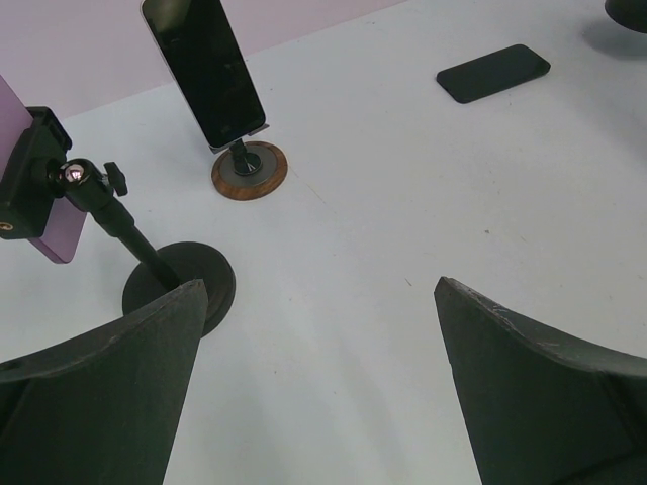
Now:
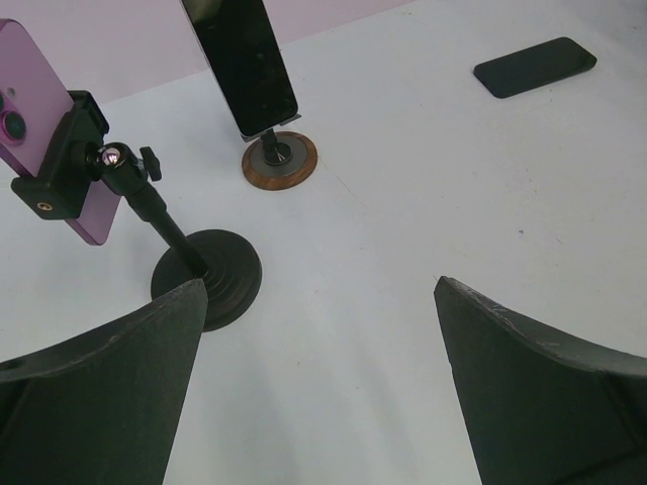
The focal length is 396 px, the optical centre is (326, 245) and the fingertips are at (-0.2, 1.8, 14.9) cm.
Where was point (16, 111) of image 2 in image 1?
out of view
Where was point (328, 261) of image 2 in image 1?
[302, 268]
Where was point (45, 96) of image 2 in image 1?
[4, 115]
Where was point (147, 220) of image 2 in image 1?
[114, 236]
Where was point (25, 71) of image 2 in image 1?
out of view
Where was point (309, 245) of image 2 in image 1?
[283, 253]
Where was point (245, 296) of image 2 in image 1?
[219, 307]
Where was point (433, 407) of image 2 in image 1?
[417, 410]
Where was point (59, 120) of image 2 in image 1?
[17, 138]
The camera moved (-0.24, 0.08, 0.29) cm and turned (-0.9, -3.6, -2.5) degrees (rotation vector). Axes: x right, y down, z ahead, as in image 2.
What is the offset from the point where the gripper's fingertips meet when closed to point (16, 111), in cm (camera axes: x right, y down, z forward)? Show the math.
Same point in image 1: out of view, so can't triangulate
Depth by eye ≈ 21.7 cm
Right of the camera ≈ -17.2 cm
Down from the camera ≈ -7.4 cm
Offset = (right, down, depth) − fingertips = (-17.2, -7.4, 21.7) − (-0.2, 1.8, 14.9) = (-17.0, -9.2, 6.8) cm
Between the fingers? no
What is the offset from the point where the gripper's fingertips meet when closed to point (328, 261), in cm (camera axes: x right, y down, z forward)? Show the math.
Same point in image 1: (302, 268)
Lens distortion: small
Without the rotation = (302, 268) rotated by (0.9, 3.6, 2.5) degrees = (326, 261)
Shift in x = 326 − 328 = -2 px, too small to triangulate
Depth by eye ≈ 40.2 cm
Right of the camera = (x − centre x) × depth / focal length = (328 − 326) × 40.2 / 396 = 0.2 cm
Down from the camera = (y − centre y) × depth / focal length = (261 − 245) × 40.2 / 396 = 1.6 cm
Offset = (right, down, depth) − fingertips = (0.2, 1.6, 40.2) − (-0.2, 1.8, 14.9) = (0.4, -0.2, 25.3) cm
Between the fingers? no
